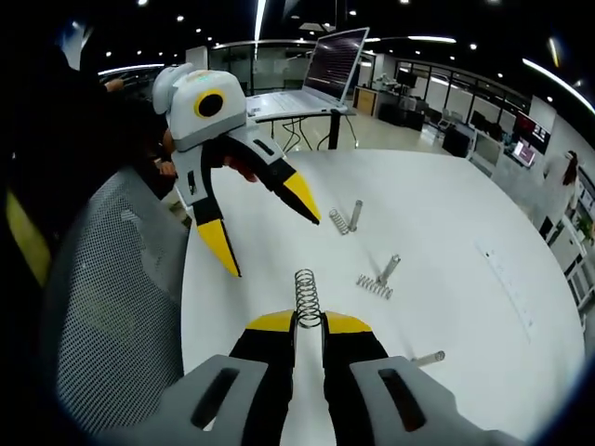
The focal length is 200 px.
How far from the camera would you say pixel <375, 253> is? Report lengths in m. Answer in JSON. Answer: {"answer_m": 0.300}
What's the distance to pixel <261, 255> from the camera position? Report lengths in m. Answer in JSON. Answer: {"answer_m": 0.287}
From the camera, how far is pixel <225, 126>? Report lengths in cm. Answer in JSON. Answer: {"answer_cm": 15.8}
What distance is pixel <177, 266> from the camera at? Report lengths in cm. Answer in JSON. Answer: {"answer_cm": 26.6}
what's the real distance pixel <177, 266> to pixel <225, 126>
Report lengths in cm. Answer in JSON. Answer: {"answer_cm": 23.4}
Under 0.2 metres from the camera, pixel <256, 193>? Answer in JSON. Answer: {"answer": false}
